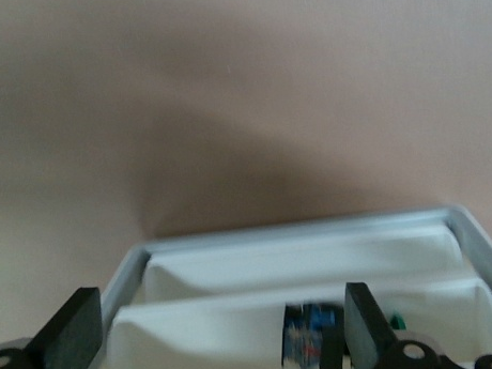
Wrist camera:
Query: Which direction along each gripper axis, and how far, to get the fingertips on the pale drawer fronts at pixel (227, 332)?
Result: 0.6 centimetres left, 8.1 centimetres down and 11.2 centimetres forward
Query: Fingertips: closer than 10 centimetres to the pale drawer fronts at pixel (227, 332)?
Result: No
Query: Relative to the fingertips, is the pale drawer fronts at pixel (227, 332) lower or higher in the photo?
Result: Lower
